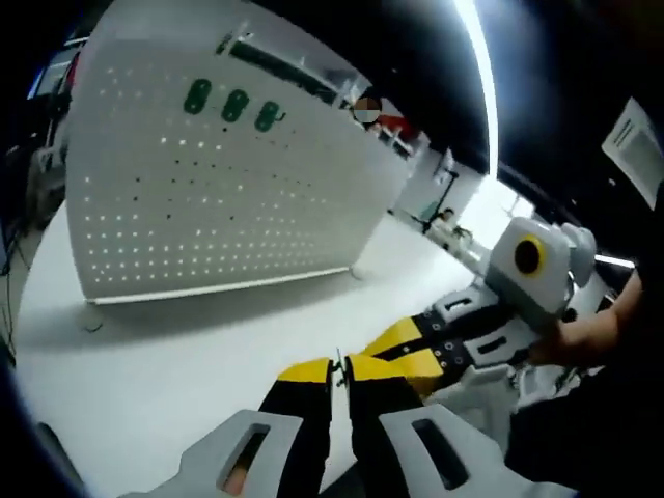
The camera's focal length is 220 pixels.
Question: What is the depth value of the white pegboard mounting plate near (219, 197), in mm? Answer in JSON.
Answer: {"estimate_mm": 279}

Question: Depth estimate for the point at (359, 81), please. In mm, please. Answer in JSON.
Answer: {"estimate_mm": 2265}

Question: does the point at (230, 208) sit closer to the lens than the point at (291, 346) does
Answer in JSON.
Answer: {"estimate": true}

